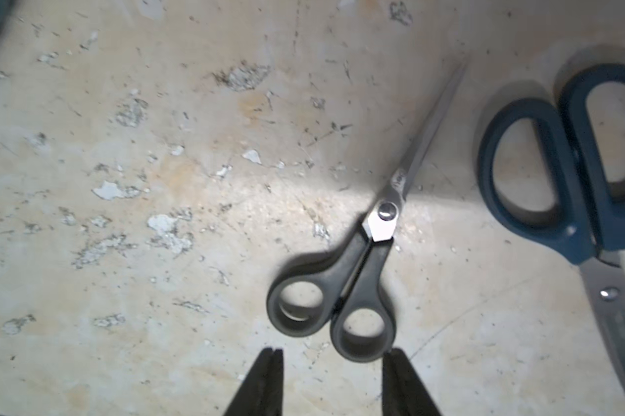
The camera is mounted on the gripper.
**Which direction and how far sideways to align the fingertips with the scissors located at [590, 225]? Measure in cm. Count right as positive.**
+10.4

**Approach-axis distance from fingertips to the scissors located at [590, 225], please. Measure in cm.**
4.7

